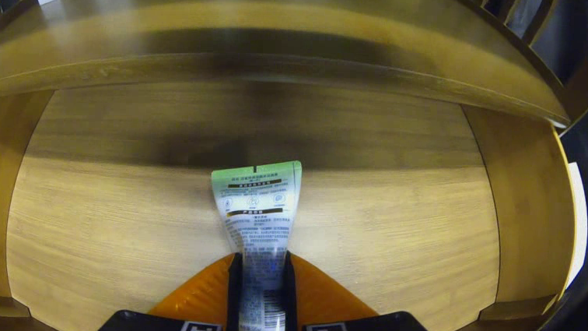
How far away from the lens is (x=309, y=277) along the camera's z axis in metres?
0.11

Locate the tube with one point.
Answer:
(257, 209)

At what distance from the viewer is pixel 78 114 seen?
0.18m

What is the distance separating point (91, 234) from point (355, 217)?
201 millimetres

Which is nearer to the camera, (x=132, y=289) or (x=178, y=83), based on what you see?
(x=132, y=289)

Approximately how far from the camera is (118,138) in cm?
17.8

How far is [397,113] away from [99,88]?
1.010ft

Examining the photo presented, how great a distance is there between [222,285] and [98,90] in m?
0.25

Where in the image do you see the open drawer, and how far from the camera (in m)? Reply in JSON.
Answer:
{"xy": [115, 232], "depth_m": 0.145}

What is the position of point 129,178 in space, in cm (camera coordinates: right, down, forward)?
(-12.5, 1.3, 16.5)

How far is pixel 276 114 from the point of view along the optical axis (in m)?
0.21

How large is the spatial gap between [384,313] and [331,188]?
0.12 m

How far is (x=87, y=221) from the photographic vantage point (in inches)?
5.63

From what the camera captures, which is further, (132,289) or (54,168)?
(54,168)

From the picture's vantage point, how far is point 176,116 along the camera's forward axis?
7.72 inches

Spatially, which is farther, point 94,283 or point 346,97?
point 346,97

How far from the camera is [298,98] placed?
0.22m

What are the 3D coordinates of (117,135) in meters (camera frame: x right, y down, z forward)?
(-0.151, -0.029, 0.179)

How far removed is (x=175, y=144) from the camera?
0.18 m
